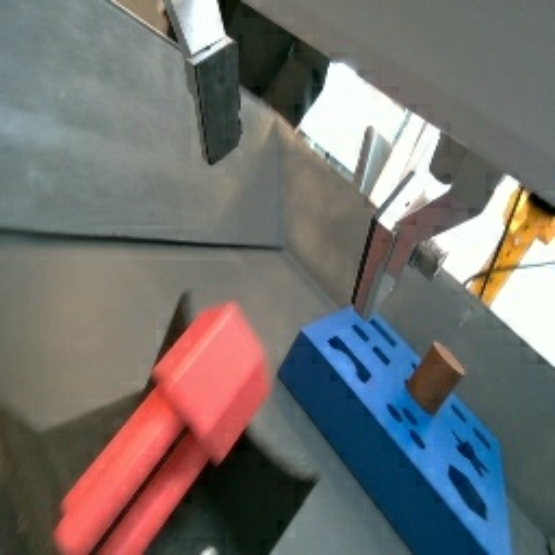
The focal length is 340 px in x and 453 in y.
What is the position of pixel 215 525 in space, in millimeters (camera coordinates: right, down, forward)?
(-34, 114, 205)

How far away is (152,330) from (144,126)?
201 mm

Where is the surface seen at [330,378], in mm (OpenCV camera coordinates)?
(58, 74, 332)

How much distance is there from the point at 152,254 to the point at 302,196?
0.347 m

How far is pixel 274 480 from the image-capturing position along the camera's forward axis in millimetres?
189

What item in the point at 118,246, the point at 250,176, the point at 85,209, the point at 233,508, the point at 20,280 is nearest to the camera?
the point at 233,508

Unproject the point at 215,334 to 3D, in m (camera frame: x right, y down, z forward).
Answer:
(-0.027, 0.021, 0.162)

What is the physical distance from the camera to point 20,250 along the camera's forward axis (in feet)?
0.904

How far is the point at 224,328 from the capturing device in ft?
0.538

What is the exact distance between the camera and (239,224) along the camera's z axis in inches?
21.24

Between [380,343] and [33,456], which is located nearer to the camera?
[33,456]

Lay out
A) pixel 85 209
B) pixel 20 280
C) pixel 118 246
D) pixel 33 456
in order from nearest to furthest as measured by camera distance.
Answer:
pixel 33 456 → pixel 20 280 → pixel 85 209 → pixel 118 246

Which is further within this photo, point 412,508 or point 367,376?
point 367,376

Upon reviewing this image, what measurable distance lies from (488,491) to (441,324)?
232mm

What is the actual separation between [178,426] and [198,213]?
0.335m

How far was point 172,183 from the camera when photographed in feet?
1.401

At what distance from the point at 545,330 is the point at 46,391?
7.660 ft

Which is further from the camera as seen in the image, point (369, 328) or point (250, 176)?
point (250, 176)

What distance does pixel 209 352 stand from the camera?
16.0cm

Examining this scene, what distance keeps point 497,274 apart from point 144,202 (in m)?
0.548

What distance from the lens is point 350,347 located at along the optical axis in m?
0.384

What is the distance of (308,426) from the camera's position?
0.336 metres

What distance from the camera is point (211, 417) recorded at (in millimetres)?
157
